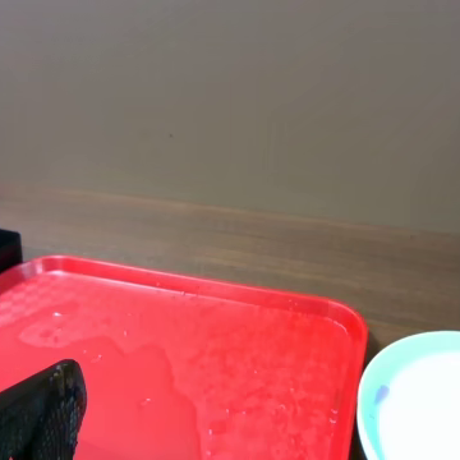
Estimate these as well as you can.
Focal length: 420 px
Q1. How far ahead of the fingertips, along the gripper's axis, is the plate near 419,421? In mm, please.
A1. around 142 millimeters

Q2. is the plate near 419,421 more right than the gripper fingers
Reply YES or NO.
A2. YES

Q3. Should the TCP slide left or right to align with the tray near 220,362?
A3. left

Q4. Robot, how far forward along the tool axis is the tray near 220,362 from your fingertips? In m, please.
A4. around 0.201 meters

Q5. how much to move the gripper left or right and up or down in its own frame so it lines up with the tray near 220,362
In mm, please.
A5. 55 millimeters left / 179 millimeters down

